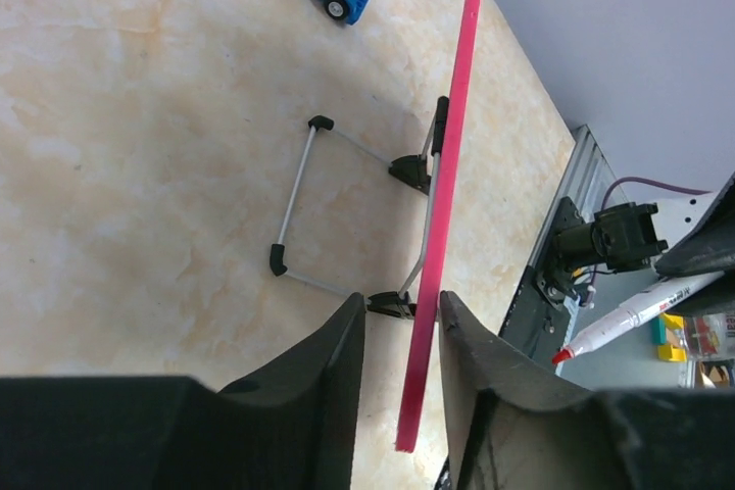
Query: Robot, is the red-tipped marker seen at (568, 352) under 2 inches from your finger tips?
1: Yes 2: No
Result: 2
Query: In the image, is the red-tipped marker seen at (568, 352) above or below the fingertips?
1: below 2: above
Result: 1
